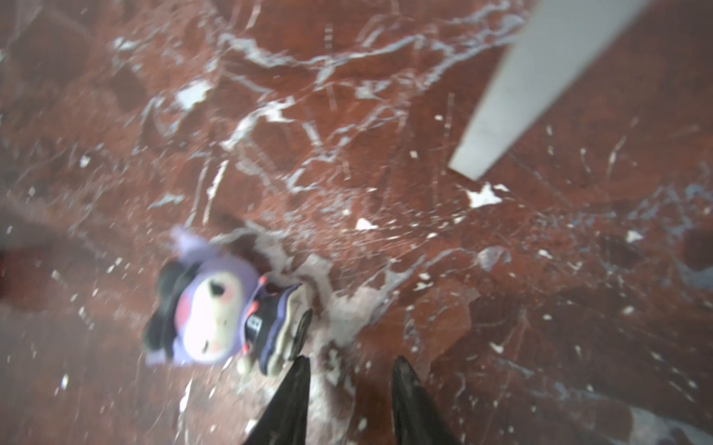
> how far the spot at pixel <305, 91> from the spot at pixel <77, 333>
Report lengths in cm.
17.2
> Of the spot at pixel <102, 17> and the spot at pixel <305, 91>, which one is farther from the camera?
spot at pixel <102, 17>
> How far away does the spot at pixel <246, 127> sit from the point where this was shot? Report lengths in cm.
13.0
> Kindly provide the distance between the spot at pixel <445, 95> and the spot at pixel <247, 216>. Report lengths in cm.
10.6
> The spot at pixel <582, 407> is how far from the camera? Report lengths in cm.
8.8
> Given the spot at pixel <77, 333> and the spot at pixel <445, 95>, return the one closer to the camera.
spot at pixel <445, 95>
> Need depth of the spot at pixel <247, 216> from the camera. Report lengths in cm.
12.3
